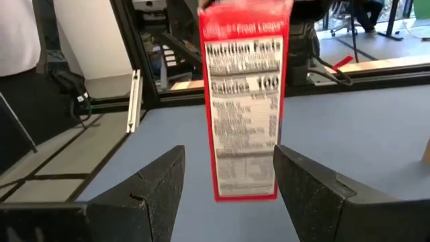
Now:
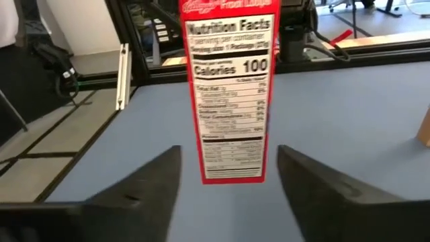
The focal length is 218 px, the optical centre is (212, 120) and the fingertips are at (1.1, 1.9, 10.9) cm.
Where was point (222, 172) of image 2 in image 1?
[235, 188]
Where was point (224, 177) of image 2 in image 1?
[237, 194]
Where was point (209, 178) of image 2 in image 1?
[222, 195]
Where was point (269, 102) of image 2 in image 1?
[280, 117]
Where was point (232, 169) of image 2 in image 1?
[245, 186]
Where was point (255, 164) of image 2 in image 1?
[268, 181]
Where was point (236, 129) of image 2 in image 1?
[249, 144]
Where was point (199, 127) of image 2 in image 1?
[214, 142]
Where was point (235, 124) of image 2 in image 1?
[248, 139]
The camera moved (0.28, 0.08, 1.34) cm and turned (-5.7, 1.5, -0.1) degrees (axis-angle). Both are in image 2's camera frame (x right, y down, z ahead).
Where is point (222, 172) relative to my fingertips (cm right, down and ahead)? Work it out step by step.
Match in image 1: (235, 188)
Lens distortion: small
Without the rotation = (235, 188) rotated by (5.7, -1.5, 0.1) degrees = (229, 165)
Shift in x = 229 - 222 = 7 px, too small to triangulate
Estimated depth ≈ 14.0 cm
Right of the camera = (x - centre x) · depth / focal length = (222 - 212) · 14.0 / 218 = 0.6 cm
Down from the camera = (y - centre y) · depth / focal length = (172 - 120) · 14.0 / 218 = 3.3 cm
Offset = (right, down, depth) - fingertips = (0.6, 3.3, 14.0) - (1.1, 1.9, 10.9) = (-0.5, 1.4, 3.1) cm
Between the fingers? no
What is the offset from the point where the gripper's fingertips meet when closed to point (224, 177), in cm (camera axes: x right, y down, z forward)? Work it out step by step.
Match in image 1: (237, 194)
Lens distortion: small
Without the rotation = (237, 194) rotated by (5.7, -1.5, 0.1) degrees = (231, 170)
Shift in x = 231 - 224 = 7 px, too small to triangulate
Estimated depth ≈ 14.3 cm
Right of the camera = (x - centre x) · depth / focal length = (224 - 212) · 14.3 / 218 = 0.8 cm
Down from the camera = (y - centre y) · depth / focal length = (177 - 120) · 14.3 / 218 = 3.7 cm
Offset = (right, down, depth) - fingertips = (0.8, 3.7, 14.3) - (1.1, 1.9, 10.9) = (-0.3, 1.8, 3.4) cm
Between the fingers? no
